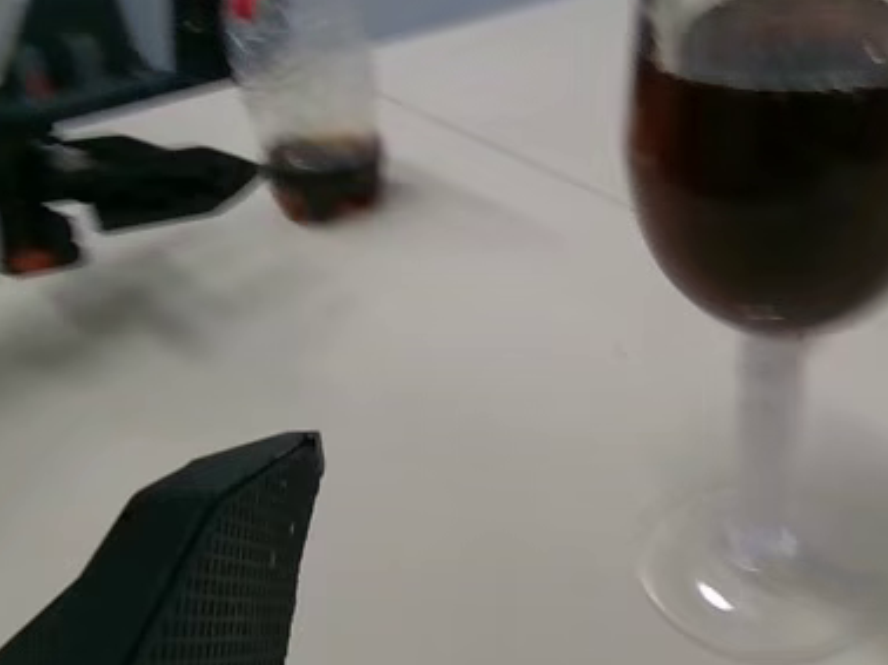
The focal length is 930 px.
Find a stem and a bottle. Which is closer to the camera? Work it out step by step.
Stem: at (764, 541), depth ≈ 26.2 cm
Bottle: at (299, 48), depth ≈ 41.8 cm
Comparison: 26.2 < 41.8
Answer: stem
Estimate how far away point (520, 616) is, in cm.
25.4
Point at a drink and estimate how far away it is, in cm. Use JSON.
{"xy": [799, 146], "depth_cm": 15.8}
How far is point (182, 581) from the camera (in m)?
0.067
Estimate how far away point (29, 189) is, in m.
0.345
